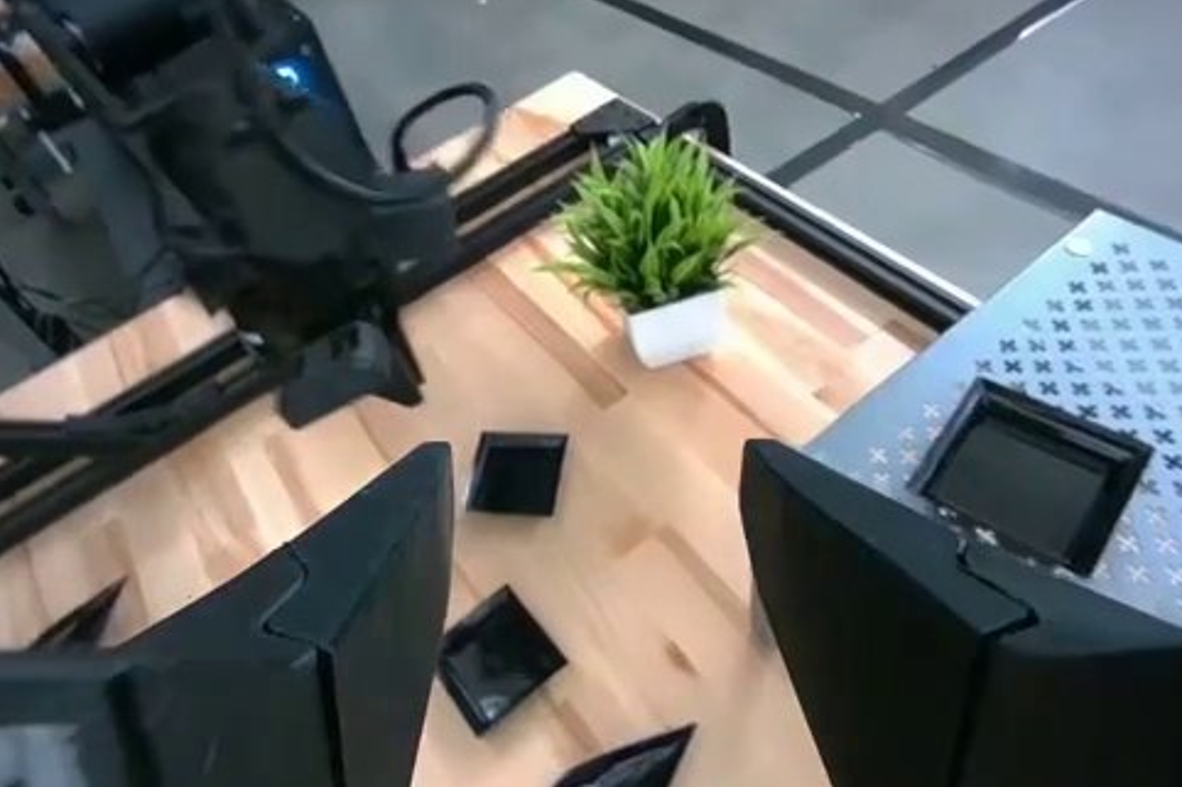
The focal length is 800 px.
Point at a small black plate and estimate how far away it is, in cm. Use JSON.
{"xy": [503, 658], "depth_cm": 45.0}
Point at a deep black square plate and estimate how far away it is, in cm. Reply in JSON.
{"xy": [1031, 471], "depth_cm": 29.4}
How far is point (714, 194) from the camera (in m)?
0.501
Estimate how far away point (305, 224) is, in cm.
31.8
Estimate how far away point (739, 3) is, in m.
2.562
